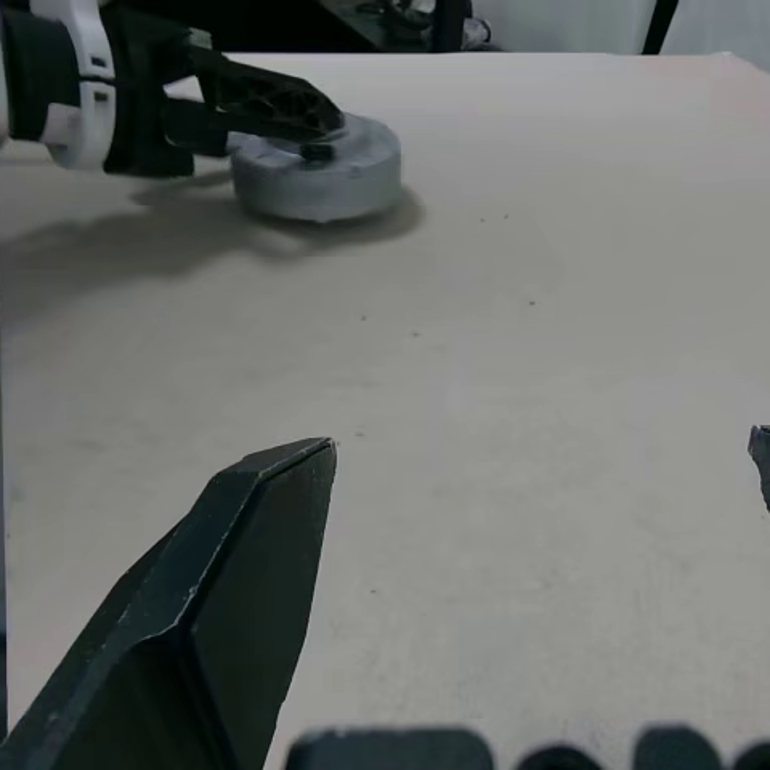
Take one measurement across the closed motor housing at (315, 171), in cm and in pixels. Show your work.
Physical size ~ 8.3 cm
Edge pixels: (234, 188), (399, 155)
Size in the image = sqrt((399 - 234)**2 + (188 - 155)**2) = 168 px
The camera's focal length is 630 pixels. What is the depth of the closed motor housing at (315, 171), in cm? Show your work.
Distance from the camera = focal length * physical size / size in the image = 630 * 8.3 / 168 = 31.1 cm
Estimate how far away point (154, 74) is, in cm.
26.2
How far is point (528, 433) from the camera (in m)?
0.226
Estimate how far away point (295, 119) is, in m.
0.295
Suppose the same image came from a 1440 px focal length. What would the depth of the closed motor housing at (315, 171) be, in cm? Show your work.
Distance from the camera = focal length * physical size / size in the image = 1440 * 8.3 / 168 = 71.1 cm
